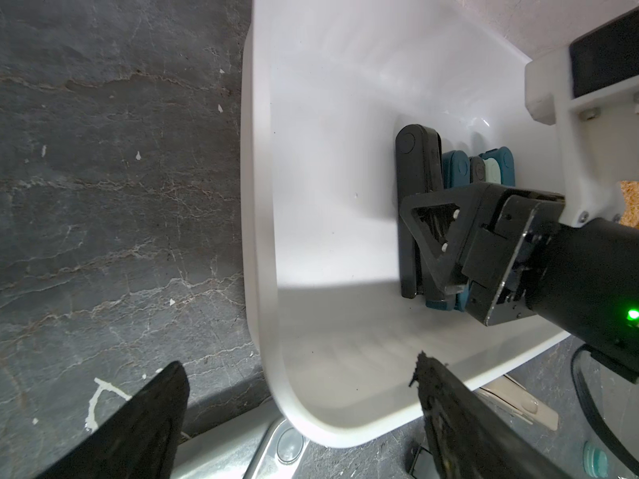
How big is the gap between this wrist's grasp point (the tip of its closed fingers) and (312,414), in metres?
0.026

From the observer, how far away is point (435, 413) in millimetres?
85

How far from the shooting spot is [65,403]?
4.81 inches

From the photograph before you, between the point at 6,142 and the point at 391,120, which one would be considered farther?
the point at 391,120

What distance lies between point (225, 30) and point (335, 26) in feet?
0.262

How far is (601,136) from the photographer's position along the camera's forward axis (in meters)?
0.133

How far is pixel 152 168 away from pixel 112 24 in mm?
76

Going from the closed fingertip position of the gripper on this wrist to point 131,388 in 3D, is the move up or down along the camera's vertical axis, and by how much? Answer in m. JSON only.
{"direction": "down", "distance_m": 0.026}

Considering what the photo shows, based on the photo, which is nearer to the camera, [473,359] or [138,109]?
[138,109]

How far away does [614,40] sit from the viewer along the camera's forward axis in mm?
120

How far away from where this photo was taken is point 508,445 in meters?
0.059

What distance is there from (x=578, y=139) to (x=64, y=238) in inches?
9.96

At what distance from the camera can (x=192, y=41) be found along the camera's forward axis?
6.27 inches

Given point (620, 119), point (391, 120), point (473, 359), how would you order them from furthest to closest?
point (391, 120), point (473, 359), point (620, 119)

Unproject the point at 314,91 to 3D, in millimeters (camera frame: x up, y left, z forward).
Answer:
(105, 5, 199)

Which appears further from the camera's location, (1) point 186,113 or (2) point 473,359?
(2) point 473,359

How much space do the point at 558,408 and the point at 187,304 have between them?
1.719ft

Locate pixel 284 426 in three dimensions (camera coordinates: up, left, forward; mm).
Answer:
(-98, 20, 153)

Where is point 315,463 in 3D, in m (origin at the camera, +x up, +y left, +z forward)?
(-0.147, 0.003, 0.194)

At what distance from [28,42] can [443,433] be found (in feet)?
0.755

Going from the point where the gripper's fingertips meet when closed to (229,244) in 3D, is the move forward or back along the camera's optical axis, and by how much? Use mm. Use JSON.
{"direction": "forward", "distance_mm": 70}

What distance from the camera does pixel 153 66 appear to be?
14.7cm

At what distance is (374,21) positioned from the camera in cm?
19.8

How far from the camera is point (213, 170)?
0.163 metres

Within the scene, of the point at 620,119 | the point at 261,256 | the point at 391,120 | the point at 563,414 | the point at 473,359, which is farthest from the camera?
the point at 563,414

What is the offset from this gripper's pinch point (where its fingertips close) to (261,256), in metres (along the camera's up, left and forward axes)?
(0.041, 0.017, 0.006)

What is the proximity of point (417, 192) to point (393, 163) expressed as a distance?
3.5 centimetres
